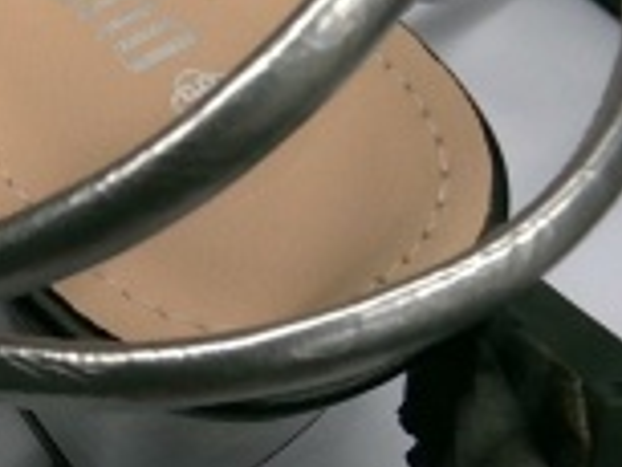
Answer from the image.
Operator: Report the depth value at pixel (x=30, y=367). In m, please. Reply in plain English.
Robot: The distance from the camera to pixel (x=30, y=367) is 0.059 metres.
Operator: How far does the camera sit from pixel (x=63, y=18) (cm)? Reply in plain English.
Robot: The z-distance from the camera to pixel (x=63, y=18) is 8.8 centimetres.
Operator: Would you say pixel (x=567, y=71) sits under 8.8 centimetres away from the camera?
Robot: no
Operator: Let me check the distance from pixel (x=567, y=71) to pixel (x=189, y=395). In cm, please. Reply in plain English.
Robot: The distance of pixel (x=567, y=71) from pixel (x=189, y=395) is about 13.7 centimetres.
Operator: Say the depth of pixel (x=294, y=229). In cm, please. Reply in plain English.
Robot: In camera coordinates, pixel (x=294, y=229) has a depth of 7.9 centimetres.
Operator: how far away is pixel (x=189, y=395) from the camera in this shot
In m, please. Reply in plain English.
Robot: Pixel (x=189, y=395) lies at roughly 0.060 metres from the camera.
